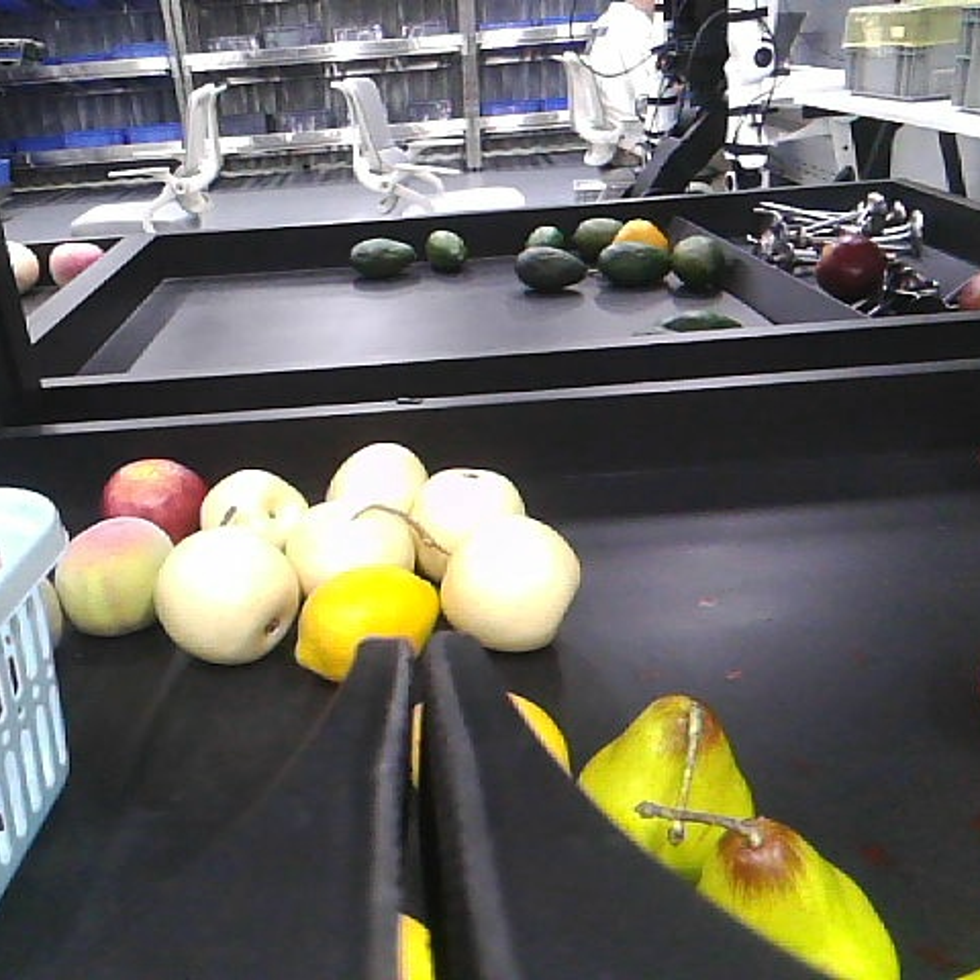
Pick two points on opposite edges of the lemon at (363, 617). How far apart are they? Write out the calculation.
Real size: about 8.8 cm
Opposite edges: (297, 643), (436, 590)
Size in pixels = sqrt((436 - 297)^2 + (643 - 590)^2) = 149 px
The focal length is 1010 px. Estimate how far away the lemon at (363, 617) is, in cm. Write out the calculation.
Distance from the camera = focal length * real size / size in pixels = 1010 * 8.8 / 149 = 59.7 cm
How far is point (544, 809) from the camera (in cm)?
8.0
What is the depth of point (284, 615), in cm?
62.1
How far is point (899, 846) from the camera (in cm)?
45.3
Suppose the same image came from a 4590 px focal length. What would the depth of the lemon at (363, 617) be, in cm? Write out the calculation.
Distance from the camera = focal length * real size / size in pixels = 4590 * 8.8 / 149 = 271.1 cm
